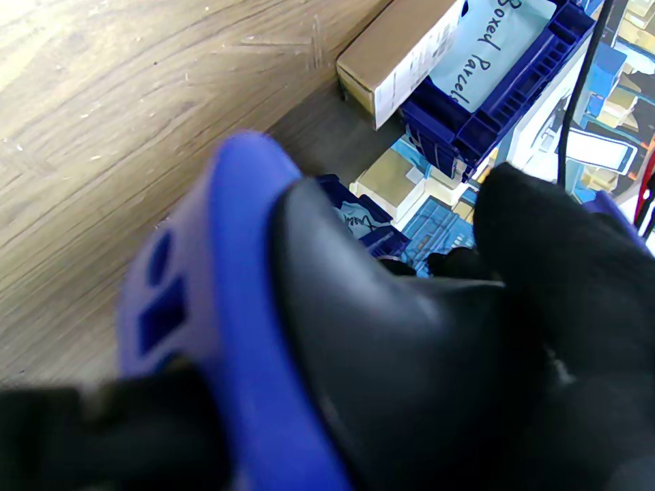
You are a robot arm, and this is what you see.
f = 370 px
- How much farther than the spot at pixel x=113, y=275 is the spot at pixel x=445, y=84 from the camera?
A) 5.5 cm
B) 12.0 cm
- B) 12.0 cm
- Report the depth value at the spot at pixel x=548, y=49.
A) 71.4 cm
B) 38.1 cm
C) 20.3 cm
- B) 38.1 cm
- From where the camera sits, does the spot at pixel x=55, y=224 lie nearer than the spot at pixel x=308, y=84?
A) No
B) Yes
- B) Yes
